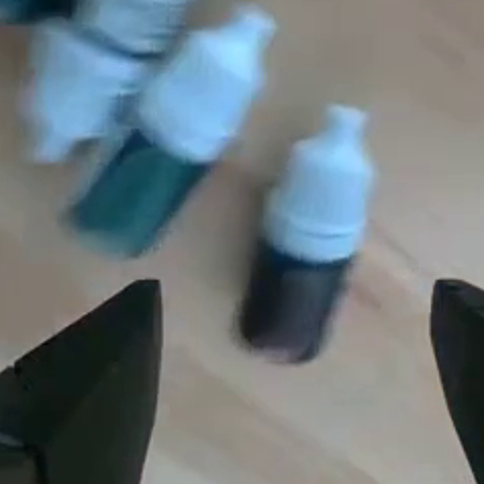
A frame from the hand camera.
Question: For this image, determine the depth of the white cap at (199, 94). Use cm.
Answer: 10.8 centimetres

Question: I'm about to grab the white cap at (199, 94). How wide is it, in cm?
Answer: 1.4 centimetres

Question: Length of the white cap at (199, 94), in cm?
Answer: 2.8 centimetres

